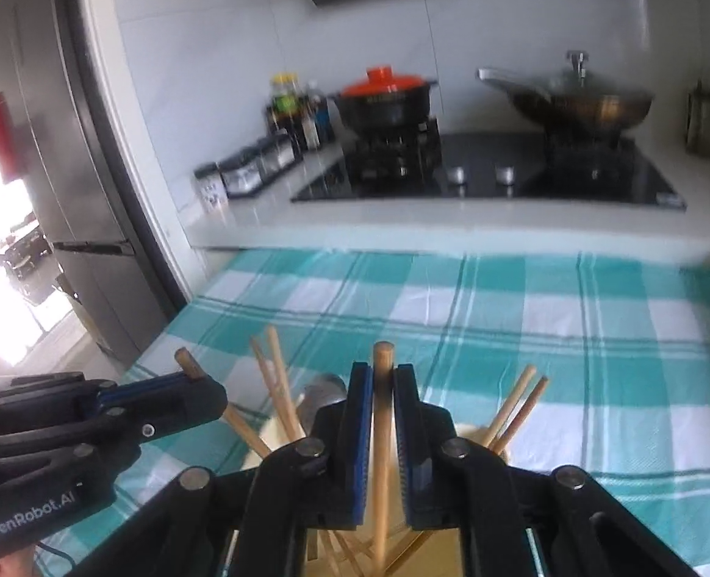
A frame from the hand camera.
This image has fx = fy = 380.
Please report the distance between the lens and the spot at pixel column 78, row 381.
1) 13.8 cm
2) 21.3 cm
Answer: 1
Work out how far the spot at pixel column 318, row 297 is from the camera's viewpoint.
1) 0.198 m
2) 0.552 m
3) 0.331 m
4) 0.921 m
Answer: 2
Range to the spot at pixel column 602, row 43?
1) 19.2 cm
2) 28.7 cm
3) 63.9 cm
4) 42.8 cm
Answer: 3
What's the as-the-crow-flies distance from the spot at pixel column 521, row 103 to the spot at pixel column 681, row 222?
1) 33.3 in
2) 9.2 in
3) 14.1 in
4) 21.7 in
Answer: 3
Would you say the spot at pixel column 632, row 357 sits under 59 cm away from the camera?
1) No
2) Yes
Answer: 2
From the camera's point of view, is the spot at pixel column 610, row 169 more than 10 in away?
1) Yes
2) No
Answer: 1
